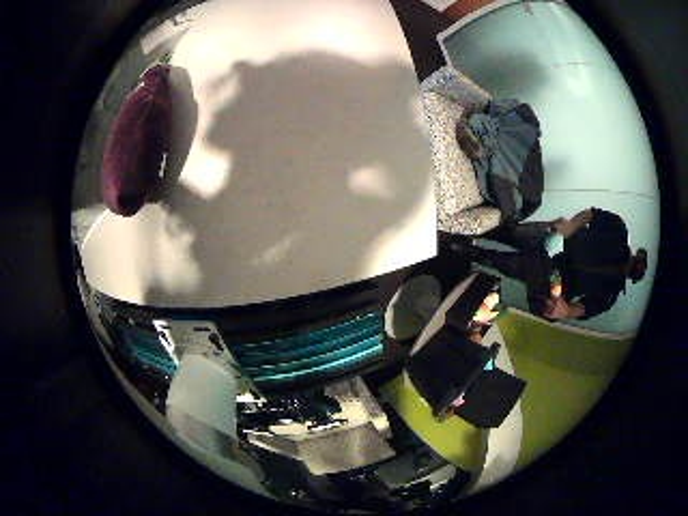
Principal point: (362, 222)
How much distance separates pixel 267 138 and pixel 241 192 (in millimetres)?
54

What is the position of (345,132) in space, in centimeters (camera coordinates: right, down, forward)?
(-2.1, -9.0, 15.4)

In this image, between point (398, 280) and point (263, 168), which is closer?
point (263, 168)

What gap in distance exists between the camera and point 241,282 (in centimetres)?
11.8

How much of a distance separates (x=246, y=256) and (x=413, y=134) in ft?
0.774

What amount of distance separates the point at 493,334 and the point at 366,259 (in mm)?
1686

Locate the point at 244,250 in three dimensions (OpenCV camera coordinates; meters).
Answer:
(-0.107, 0.028, 0.120)

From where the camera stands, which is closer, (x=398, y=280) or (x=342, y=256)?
(x=342, y=256)

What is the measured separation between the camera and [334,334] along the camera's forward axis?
0.668ft

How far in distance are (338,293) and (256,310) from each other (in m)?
0.110

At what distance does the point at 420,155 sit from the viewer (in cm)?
19.9

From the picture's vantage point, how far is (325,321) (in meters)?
0.198

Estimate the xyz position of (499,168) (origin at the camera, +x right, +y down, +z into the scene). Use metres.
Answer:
(0.779, -0.289, 0.727)

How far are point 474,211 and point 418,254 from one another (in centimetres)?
70.1

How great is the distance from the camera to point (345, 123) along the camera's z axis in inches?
6.05

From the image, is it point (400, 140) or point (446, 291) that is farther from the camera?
point (446, 291)

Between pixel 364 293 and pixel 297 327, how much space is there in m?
0.106

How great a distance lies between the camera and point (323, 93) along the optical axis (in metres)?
0.141

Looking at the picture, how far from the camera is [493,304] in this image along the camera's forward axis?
2.219 ft

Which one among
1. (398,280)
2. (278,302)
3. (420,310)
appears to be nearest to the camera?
(278,302)

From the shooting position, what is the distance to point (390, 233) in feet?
0.604

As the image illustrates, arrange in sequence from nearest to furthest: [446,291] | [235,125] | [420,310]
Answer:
[235,125], [420,310], [446,291]

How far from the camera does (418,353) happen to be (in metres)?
0.613
